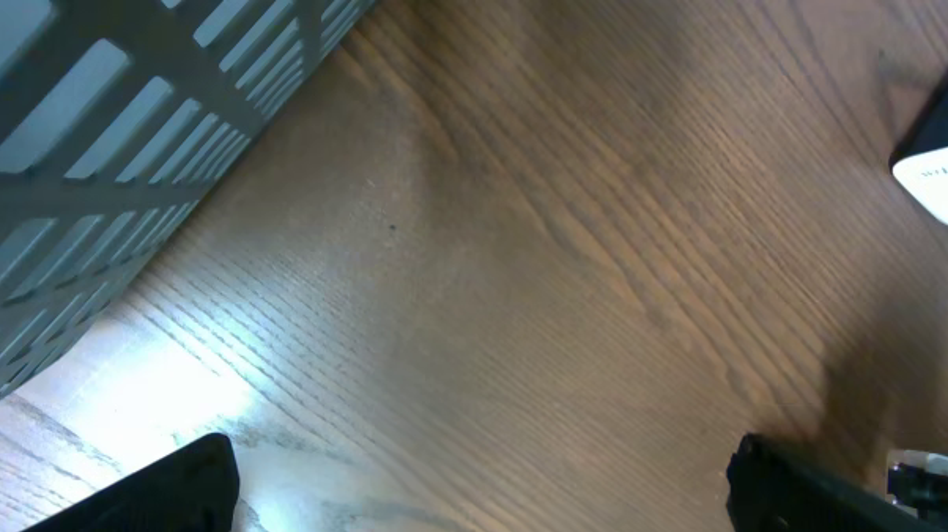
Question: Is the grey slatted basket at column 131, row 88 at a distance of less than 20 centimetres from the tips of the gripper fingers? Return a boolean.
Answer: True

